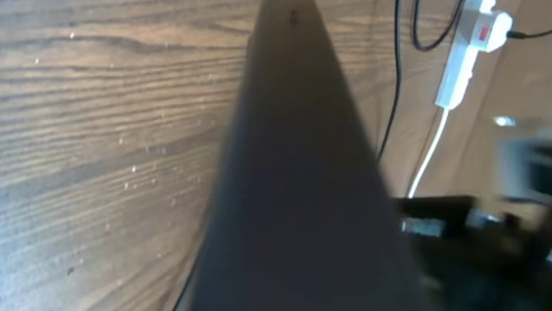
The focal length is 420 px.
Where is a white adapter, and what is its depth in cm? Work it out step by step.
Position in the image: (482, 27)
Edges: (456, 32), (500, 45)
Span in the image = √((500 − 456)² + (45 − 32)²) = 46 px
Physical span ≈ 6.1 cm
Depth = focal length × physical span ÷ span in the image = 420 × 6.1 ÷ 46 = 55.7 cm
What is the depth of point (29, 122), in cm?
19.3
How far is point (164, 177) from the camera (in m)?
0.275
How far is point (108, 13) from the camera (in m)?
0.201
